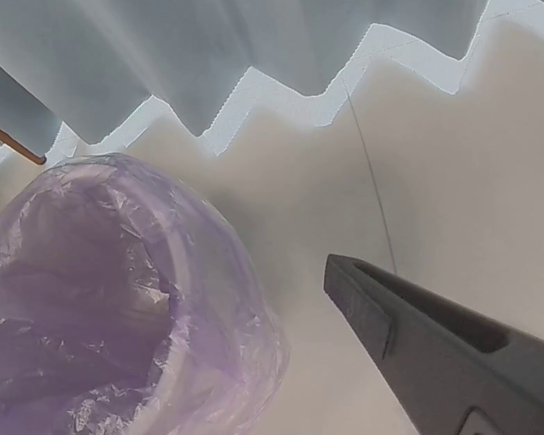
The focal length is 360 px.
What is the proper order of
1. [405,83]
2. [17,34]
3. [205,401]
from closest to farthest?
[205,401]
[17,34]
[405,83]

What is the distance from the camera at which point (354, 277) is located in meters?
0.096

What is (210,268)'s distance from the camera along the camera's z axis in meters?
0.228

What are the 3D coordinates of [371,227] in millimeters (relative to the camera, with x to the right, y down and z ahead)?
(116, 15, 444)

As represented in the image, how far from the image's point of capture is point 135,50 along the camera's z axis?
0.339 metres

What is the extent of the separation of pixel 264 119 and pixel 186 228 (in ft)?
1.106

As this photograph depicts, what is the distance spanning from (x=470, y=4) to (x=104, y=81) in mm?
513

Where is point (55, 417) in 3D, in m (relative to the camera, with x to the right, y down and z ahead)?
(-0.119, 0.132, 0.193)

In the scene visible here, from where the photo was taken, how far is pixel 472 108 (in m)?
0.444

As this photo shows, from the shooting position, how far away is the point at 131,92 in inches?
20.94

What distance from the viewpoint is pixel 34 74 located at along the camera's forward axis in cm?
39.7

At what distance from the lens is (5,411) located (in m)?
0.200

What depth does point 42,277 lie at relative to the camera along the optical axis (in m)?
0.265

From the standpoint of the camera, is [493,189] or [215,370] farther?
[493,189]

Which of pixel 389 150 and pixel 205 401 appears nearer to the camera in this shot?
pixel 205 401

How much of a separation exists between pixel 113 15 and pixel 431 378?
36.7 cm

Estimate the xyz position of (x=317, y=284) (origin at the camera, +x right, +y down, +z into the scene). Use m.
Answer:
(0.054, 0.078, 0.441)

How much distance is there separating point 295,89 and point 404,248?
0.242m

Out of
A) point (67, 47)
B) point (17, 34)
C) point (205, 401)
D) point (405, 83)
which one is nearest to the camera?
point (205, 401)

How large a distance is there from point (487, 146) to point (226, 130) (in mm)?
355

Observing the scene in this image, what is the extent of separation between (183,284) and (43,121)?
1.767 ft

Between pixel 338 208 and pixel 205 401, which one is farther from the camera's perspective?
pixel 338 208

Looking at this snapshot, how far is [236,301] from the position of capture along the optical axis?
0.237 m
